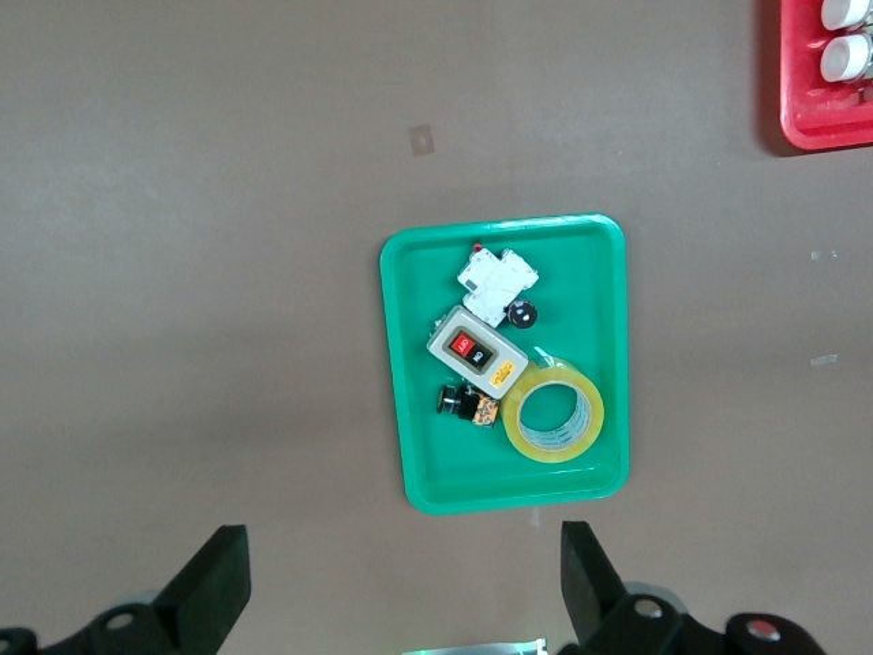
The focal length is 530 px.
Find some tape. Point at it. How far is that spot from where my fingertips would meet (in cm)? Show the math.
Where the fingertips would meet: pixel (407, 533), depth ≈ 16.4 cm
Tape: pixel (553, 446), depth ≈ 59.7 cm
Ahead = object depth − fingertip depth = 59.7 − 16.4 = 43.3 cm
Right of the fingertips ≈ 13.7 cm
Down from the fingertips ≈ 6.6 cm
Distance = √(ahead² + right² + down²) = √(43.3² + 13.7² + 6.6²) = 45.9 cm
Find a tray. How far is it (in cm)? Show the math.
Position in the image: (461, 467)
Edges: (499, 221), (523, 505)
Apparent span = √((523 − 499)² + (505 − 221)²) = 285 px
True span ≈ 33.1 cm
Depth = focal length × true span ÷ apparent span = 530 × 33.1 ÷ 285 = 61.6 cm
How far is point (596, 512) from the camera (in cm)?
66.0
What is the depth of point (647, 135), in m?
0.57
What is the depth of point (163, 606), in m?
0.11
